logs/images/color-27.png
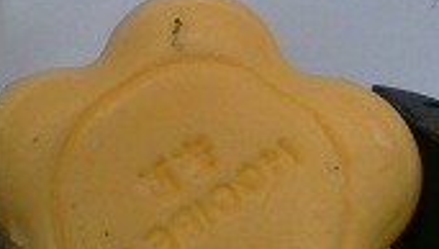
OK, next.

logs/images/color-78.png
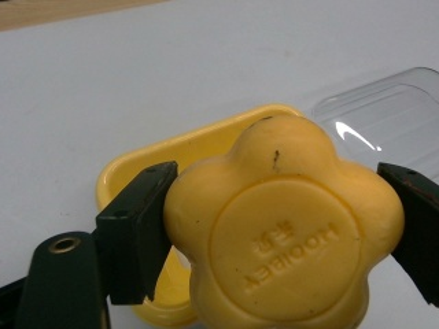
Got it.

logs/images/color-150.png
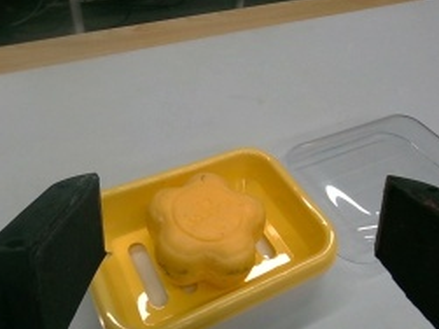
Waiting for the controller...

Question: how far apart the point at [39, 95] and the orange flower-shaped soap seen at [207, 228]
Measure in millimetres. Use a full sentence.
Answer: The distance separating the point at [39, 95] and the orange flower-shaped soap seen at [207, 228] is roughly 222 mm.

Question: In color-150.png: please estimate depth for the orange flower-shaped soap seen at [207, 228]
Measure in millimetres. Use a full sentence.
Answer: The orange flower-shaped soap seen at [207, 228] has a depth from the camera of 189 mm.

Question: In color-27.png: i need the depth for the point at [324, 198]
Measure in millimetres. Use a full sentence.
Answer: Looking through the camera, the point at [324, 198] is about 69 mm away.

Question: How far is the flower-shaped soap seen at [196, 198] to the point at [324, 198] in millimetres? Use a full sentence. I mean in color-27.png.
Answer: The flower-shaped soap seen at [196, 198] and the point at [324, 198] sit about 15 mm from each other.

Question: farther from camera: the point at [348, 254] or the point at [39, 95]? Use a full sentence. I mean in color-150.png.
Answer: Between the point at [348, 254] and the point at [39, 95], the more distant from the lens is the point at [39, 95].

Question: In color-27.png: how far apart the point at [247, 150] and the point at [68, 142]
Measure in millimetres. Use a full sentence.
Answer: The actual distance between the point at [247, 150] and the point at [68, 142] is close to 22 mm.

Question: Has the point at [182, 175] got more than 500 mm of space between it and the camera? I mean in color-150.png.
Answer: No.

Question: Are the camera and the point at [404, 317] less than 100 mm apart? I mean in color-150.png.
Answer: No.

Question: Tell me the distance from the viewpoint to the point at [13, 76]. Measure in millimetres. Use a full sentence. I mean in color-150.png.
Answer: The point at [13, 76] lies at roughly 341 mm from the camera.

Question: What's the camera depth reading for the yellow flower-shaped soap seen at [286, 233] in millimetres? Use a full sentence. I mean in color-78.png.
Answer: From the lens, the yellow flower-shaped soap seen at [286, 233] is about 66 mm away.

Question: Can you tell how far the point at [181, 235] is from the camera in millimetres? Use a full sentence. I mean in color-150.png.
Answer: The point at [181, 235] appears at a camera distance of 185 mm.

